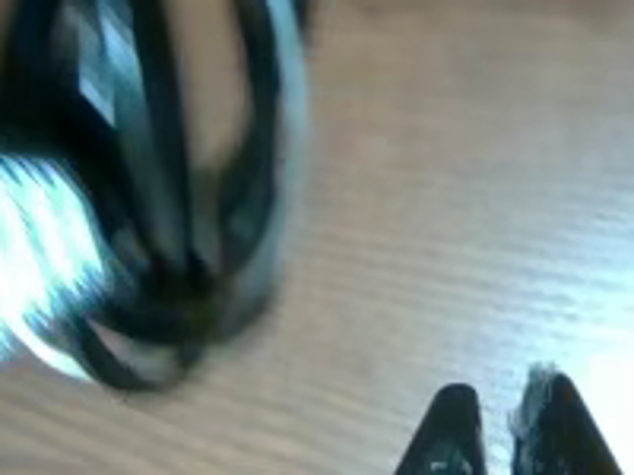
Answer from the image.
What's farther from the viewpoint: the point at <584, 194> or the point at <356, 289>? Reply in plain English.
The point at <356, 289> is farther.

i need the depth for the point at <530, 365>
[cm] Reply in plain English.
Close to 27.0 centimetres.

Can you tell if the point at <603, 33> is closer to the camera than the point at <99, 207>? (Y/N)
N

How far does the point at <378, 242> lie from the point of view of this shot? [cm] Reply in plain English.
About 29.2 centimetres.

does the camera sit more than 20 centimetres from the point at <350, 349>
(Y/N)
Y

Can you estimate how far the point at <356, 289> is from the point at <99, 207>? [cm] Reply in plain English.
17.5 centimetres or so.

what is distance between the point at <603, 33> and the point at <584, 194>
[cm] Reply in plain English.
Somewhere around 4.1 centimetres.

